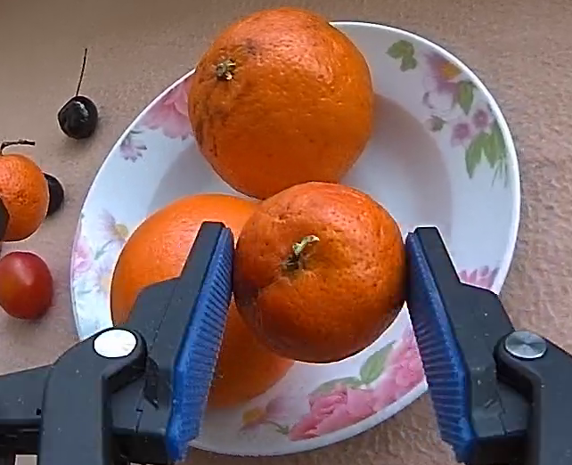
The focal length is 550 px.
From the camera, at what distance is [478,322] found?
89mm

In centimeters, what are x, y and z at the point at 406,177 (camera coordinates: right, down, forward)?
(4.6, -2.0, 20.5)

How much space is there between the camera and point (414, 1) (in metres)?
0.253

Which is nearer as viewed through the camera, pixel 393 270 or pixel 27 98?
pixel 393 270

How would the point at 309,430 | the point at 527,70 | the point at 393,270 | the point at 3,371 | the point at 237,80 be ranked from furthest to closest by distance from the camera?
the point at 3,371 > the point at 527,70 > the point at 237,80 > the point at 309,430 > the point at 393,270

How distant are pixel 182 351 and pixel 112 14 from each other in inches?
13.49

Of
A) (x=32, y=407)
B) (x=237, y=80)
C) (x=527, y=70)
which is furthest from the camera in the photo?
(x=527, y=70)

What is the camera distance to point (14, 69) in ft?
1.279

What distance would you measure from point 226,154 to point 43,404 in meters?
0.136

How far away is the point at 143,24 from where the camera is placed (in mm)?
339

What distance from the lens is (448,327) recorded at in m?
0.090

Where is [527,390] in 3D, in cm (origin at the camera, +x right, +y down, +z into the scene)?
(3.5, 2.5, 7.5)

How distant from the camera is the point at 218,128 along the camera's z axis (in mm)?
193

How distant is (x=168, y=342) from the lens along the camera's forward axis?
0.282ft

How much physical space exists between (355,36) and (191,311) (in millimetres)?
166

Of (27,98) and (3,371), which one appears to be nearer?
(3,371)

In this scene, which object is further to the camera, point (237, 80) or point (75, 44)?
point (75, 44)

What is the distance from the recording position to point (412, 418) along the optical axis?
17.3 centimetres

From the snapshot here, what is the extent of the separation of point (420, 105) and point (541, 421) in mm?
157

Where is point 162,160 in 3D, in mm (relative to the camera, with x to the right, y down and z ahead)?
(-57, -32, 248)

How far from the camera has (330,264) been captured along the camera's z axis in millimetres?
108

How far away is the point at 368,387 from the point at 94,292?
11.9cm
